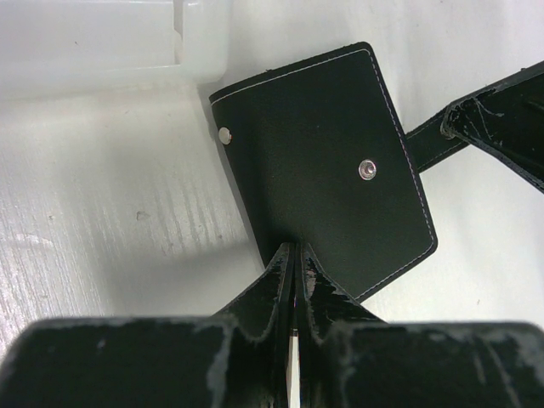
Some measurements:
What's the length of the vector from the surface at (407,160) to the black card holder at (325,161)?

approximately 4.1 centimeters

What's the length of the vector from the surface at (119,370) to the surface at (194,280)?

approximately 11.6 centimeters

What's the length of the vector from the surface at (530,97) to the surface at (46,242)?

approximately 17.0 centimeters

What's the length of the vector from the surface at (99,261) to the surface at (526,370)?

approximately 13.0 centimeters

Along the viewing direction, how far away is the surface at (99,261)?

approximately 13.1 centimeters

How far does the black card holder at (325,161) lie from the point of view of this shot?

approximately 15.5 centimeters

